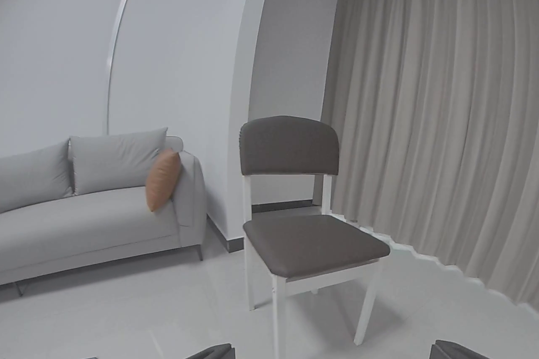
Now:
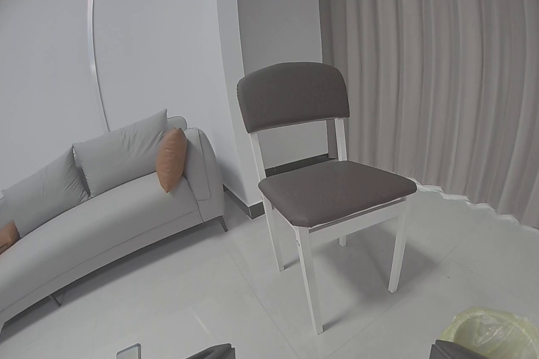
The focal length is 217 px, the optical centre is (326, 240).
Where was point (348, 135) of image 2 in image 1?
[334, 187]
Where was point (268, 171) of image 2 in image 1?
[254, 210]
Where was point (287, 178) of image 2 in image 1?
[271, 224]
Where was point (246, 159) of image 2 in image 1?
[233, 196]
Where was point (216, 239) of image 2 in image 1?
[190, 267]
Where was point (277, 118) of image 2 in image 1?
[272, 166]
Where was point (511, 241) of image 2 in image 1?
[476, 303]
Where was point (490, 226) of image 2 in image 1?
[457, 287]
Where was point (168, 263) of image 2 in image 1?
[138, 281]
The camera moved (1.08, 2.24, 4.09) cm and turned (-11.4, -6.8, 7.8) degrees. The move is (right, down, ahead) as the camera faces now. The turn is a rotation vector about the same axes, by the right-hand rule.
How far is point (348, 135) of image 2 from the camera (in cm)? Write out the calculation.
Same point in image 1: (334, 187)
Lens distortion: too large to triangulate
Depth ≈ 208.4 cm
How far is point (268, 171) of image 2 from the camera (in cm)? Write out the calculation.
Same point in image 1: (254, 210)
Lens distortion: small
Without the rotation = (254, 210) rotated by (11.4, 6.8, -7.8) degrees = (273, 175)
Parallax in x = 273 - 268 = 5 px, too small to triangulate
Depth ≈ 210.6 cm
